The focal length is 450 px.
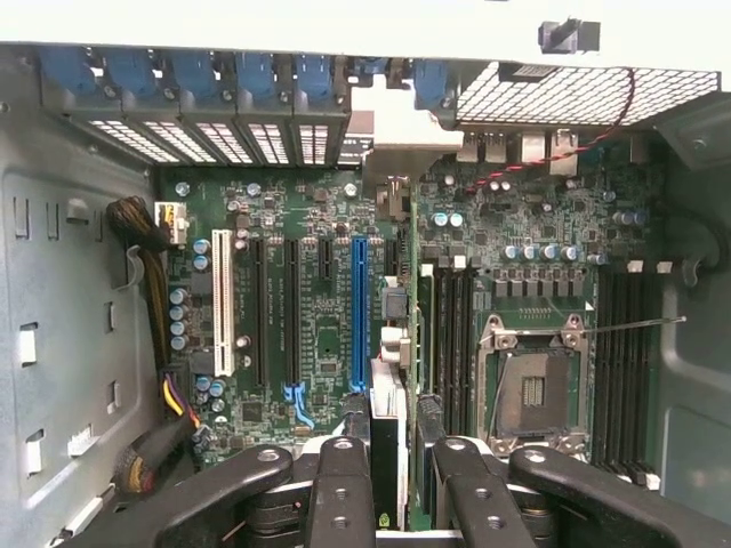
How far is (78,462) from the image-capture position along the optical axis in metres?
0.182

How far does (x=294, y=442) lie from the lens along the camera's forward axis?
28.3 centimetres

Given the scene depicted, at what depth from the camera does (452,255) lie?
284 millimetres

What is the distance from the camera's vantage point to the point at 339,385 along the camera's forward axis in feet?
0.933

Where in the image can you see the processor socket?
(531, 394)

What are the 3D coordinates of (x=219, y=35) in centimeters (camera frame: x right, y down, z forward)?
(-4.0, -6.7, 12.2)

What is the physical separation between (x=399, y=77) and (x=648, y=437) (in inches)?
11.59

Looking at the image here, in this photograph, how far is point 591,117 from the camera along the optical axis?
0.237 metres

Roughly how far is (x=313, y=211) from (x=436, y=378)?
131 mm

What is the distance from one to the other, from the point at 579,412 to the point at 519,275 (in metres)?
0.103

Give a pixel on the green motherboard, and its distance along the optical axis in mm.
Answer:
(327, 331), 282 mm

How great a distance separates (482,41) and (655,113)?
15.6 centimetres

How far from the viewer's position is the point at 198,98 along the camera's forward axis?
0.162 m

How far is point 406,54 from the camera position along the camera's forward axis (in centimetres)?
12.8

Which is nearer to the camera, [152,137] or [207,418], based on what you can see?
[152,137]

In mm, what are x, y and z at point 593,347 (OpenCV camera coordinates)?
(154, 46, 300)

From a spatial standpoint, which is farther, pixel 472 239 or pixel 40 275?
pixel 472 239

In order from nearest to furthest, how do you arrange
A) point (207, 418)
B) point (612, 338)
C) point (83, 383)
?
point (83, 383) → point (207, 418) → point (612, 338)

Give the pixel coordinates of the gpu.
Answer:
(387, 440)

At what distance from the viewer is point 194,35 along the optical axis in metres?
0.121
